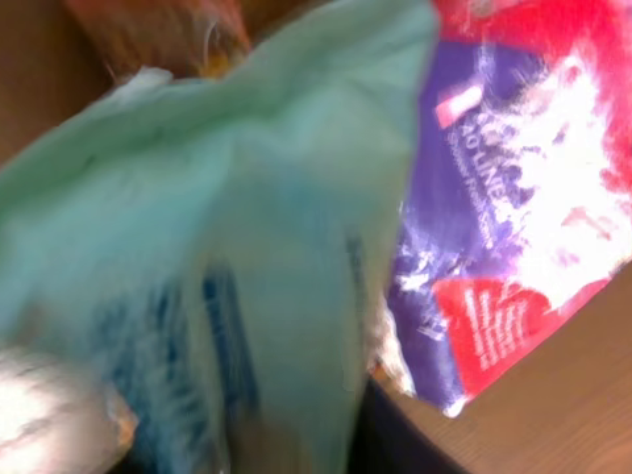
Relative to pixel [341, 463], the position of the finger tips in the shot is higher.
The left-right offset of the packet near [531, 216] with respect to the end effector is 0.080 m right.
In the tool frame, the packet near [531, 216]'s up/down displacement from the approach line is 0.023 m up.
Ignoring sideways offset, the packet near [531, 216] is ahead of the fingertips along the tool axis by 0.048 m.
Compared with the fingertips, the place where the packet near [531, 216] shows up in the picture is higher.
